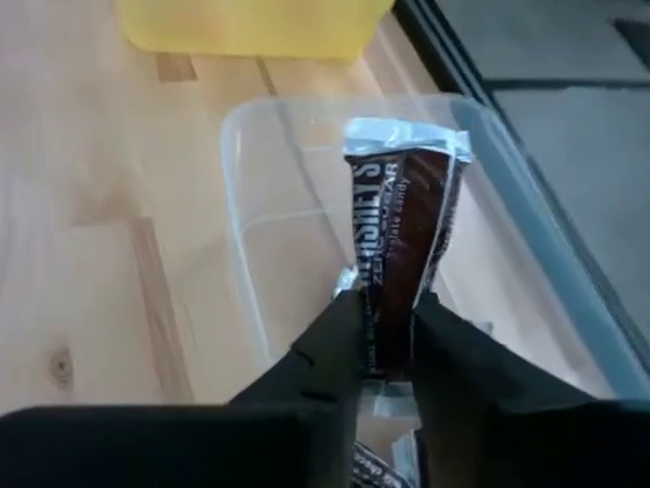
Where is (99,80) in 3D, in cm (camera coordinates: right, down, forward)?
(-13.3, -9.7, 26.8)

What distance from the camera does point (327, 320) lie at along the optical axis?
0.287ft

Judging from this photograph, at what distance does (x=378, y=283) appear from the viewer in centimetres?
9.1

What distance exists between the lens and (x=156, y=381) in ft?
0.65

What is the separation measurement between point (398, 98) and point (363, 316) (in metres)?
0.27

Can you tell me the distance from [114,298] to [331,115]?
0.18 m

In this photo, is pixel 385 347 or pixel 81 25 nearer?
pixel 385 347

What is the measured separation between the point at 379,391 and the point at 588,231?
5.494 ft

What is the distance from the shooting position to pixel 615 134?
5.991 feet

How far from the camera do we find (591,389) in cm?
24.9

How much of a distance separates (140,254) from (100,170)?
0.06m

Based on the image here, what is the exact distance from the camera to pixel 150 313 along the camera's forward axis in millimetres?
211

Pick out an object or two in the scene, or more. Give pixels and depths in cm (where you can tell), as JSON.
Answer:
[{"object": "yellow basket", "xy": [252, 25], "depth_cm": 28.6}, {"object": "clear basket", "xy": [275, 204]}]

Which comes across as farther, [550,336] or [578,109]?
[578,109]

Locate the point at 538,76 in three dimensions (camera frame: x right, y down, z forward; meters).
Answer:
(0.944, -0.740, 1.885)

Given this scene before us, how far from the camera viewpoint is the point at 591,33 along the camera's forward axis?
7.267 feet

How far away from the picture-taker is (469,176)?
1.010 feet

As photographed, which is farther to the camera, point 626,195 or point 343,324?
point 626,195
